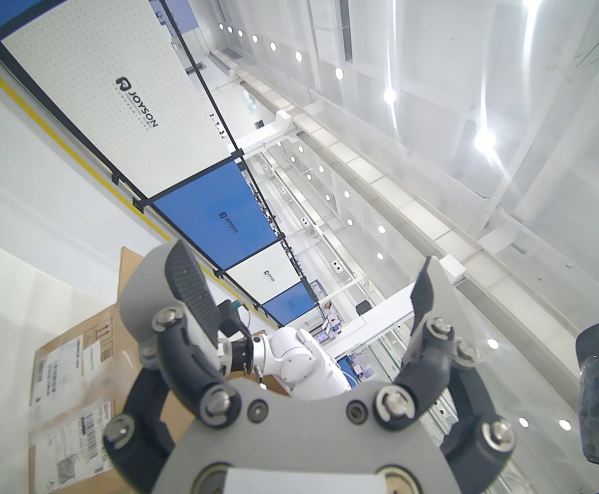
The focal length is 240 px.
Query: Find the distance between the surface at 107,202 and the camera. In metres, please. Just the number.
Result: 1.9
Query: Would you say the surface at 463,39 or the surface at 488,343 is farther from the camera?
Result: surface at 488,343
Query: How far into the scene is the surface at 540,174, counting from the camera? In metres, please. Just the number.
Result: 3.4
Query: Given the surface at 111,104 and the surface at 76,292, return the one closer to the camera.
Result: surface at 76,292
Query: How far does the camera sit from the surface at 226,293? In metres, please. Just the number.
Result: 3.6
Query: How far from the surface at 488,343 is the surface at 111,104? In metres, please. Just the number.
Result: 7.7
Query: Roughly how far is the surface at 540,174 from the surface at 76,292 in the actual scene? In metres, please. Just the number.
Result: 5.3
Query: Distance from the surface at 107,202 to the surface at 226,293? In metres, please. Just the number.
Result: 2.0
